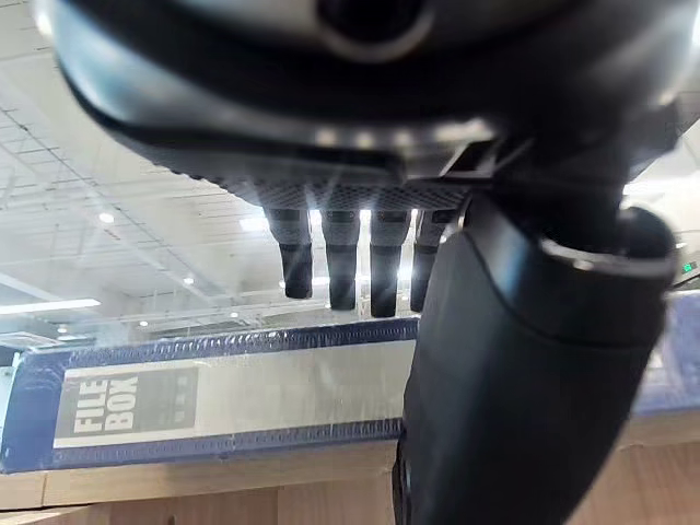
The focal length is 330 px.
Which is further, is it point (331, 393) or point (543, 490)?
point (331, 393)

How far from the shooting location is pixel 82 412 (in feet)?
0.354

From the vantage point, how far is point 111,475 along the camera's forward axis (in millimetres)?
111

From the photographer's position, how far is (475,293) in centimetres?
5.2

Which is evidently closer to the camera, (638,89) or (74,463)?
(638,89)

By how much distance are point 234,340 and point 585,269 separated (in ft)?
0.345

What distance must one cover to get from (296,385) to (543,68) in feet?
0.336

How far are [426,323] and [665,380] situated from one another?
114 mm

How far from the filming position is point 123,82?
0.044m

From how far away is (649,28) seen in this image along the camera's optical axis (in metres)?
0.035

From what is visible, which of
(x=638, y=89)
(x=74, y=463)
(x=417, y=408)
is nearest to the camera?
(x=638, y=89)

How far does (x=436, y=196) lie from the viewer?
6.7 cm

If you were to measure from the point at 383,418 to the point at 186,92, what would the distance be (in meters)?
0.095

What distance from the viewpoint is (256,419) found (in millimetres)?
106

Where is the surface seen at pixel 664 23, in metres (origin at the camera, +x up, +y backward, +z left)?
(0.028, -0.034, -0.033)

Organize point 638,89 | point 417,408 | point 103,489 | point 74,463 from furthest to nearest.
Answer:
point 103,489, point 74,463, point 417,408, point 638,89

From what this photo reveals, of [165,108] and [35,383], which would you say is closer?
[165,108]

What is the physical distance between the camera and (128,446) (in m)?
0.106

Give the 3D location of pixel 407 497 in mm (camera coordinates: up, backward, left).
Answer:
(-49, -73, -10)

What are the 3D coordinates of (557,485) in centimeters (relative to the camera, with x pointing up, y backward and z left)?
(-3.3, -5.2, -3.1)

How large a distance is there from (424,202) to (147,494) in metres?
0.154

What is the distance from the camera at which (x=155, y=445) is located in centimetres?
10.6

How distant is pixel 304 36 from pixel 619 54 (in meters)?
0.038
